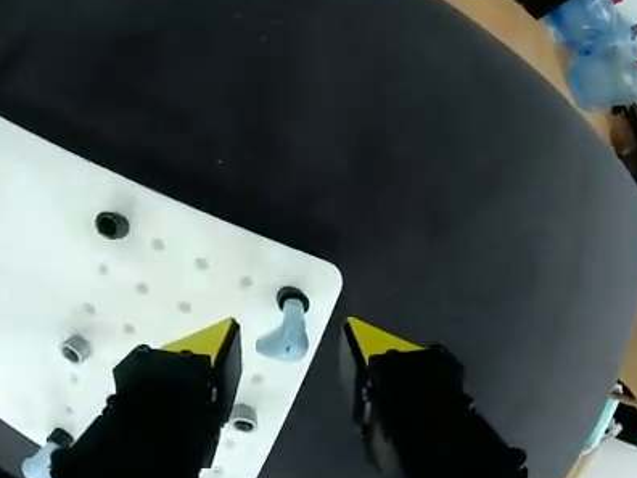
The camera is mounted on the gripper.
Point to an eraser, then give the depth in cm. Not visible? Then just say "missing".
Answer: missing
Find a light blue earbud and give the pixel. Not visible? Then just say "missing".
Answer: x=282, y=329
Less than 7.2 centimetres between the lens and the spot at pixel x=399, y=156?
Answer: Nope.
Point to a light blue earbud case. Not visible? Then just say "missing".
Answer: missing
